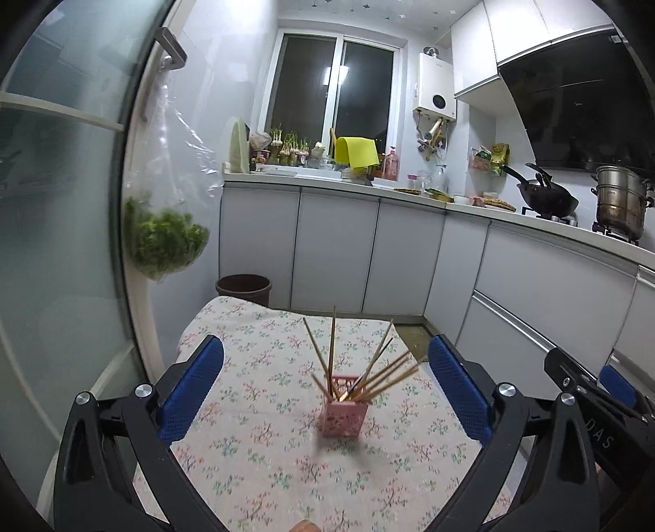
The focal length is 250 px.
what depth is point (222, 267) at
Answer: Approximately 48.8 inches.
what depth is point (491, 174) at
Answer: Approximately 55.1 inches.
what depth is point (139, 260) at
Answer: Approximately 12.0 inches.
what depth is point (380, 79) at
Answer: Approximately 63.7 inches.
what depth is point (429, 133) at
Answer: Approximately 61.9 inches.
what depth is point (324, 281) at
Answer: Approximately 52.1 inches.
